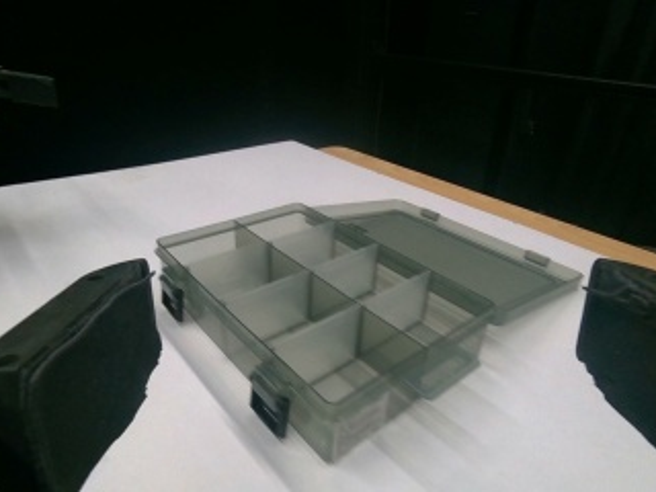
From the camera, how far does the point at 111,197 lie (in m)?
0.491

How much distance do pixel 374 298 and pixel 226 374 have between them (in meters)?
0.097

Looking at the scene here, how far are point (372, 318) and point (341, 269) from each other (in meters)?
0.064

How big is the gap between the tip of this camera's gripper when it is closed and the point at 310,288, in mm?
182

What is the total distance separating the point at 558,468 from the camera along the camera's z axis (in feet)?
0.710

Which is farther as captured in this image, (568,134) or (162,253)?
(568,134)

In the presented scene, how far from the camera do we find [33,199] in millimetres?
475

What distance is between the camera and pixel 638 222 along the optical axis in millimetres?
1775

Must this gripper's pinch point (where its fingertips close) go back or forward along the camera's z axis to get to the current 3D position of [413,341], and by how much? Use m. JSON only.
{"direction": "forward", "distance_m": 0.118}

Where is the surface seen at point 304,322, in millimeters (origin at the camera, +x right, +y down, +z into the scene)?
(-16, 52, 303)

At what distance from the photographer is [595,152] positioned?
70.81 inches

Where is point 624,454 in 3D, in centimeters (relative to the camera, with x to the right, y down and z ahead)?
(15.0, 10.6, 22.6)

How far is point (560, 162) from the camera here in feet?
6.249

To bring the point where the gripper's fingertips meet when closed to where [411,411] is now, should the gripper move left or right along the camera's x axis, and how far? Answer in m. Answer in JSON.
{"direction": "right", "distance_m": 0.037}

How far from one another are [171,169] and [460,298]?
0.446m

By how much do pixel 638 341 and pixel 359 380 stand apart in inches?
7.87

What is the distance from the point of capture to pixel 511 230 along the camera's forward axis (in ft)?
1.517

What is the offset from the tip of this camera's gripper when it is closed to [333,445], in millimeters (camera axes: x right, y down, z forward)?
(-6, 84, 89)

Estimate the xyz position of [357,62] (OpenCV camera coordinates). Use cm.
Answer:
(8.3, -51.4, 124.5)

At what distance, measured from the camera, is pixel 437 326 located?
0.303m

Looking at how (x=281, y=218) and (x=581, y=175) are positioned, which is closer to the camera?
(x=281, y=218)

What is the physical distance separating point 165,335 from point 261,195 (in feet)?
0.849

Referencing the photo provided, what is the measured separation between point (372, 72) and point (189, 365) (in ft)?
4.141

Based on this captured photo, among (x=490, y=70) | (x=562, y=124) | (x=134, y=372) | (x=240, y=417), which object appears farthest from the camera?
(x=562, y=124)

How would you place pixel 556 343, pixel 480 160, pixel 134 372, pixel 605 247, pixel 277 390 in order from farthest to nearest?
1. pixel 480 160
2. pixel 605 247
3. pixel 556 343
4. pixel 277 390
5. pixel 134 372

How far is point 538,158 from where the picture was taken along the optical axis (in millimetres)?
1731

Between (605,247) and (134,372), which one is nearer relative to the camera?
(134,372)
